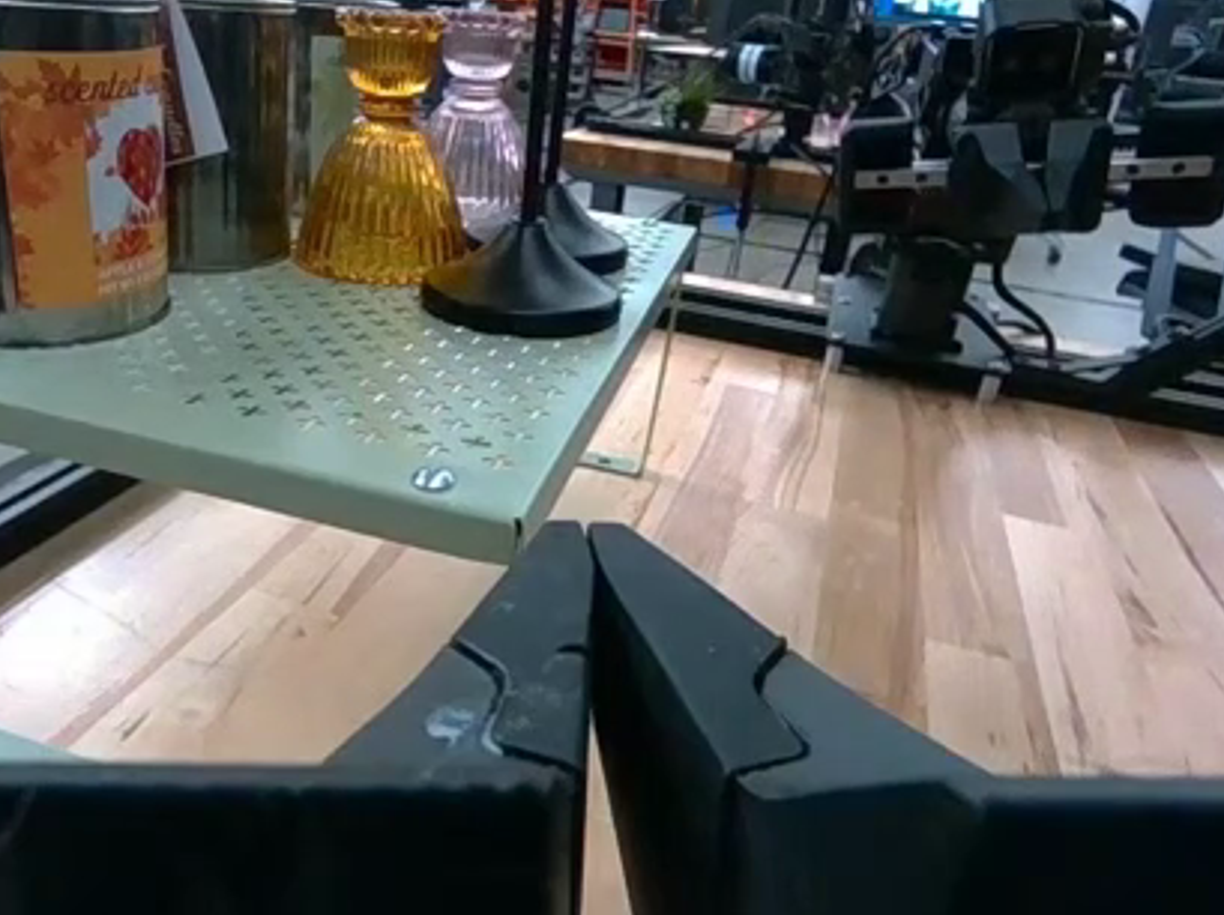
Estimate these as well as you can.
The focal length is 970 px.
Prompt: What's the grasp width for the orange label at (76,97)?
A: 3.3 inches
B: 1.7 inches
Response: B

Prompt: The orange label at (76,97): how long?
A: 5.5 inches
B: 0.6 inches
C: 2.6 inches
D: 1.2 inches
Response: C

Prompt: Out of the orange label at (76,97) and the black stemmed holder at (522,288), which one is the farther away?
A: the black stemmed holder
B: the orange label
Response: A

